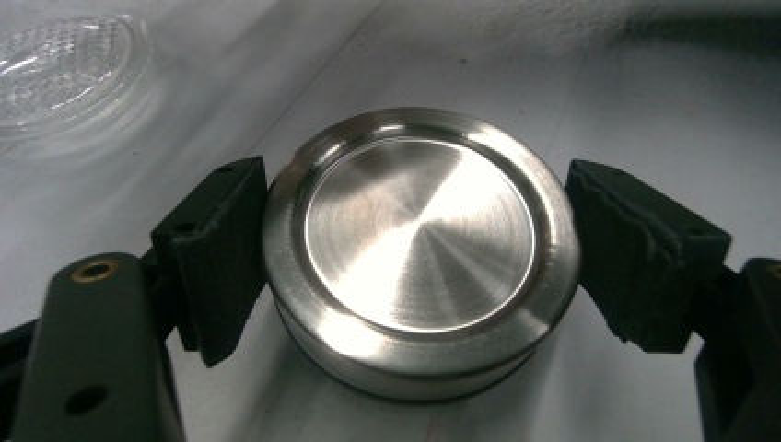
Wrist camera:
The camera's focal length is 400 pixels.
[request] Would you mind estimating how wide the round brushed-steel lid seen at 420,251 is?
[reply] 6.7 cm.
[request] If I'm looking through this camera, how far away is the round brushed-steel lid seen at 420,251?
[reply] 8.4 cm.
